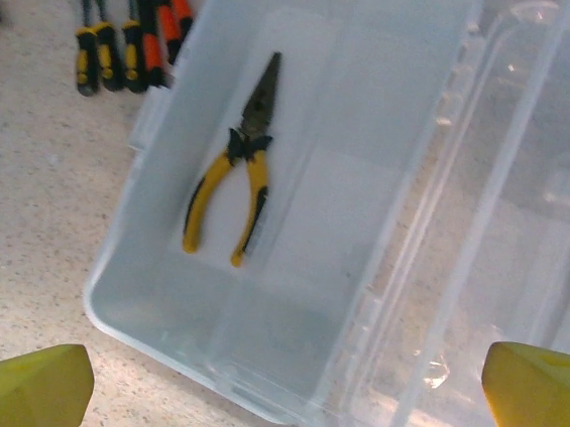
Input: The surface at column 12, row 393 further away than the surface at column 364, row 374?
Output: No
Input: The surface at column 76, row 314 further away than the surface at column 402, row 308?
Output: Yes
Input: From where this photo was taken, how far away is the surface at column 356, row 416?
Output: 10.4 in
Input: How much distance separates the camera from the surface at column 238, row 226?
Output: 11.5 in
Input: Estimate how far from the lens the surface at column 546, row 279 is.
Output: 9.9 in
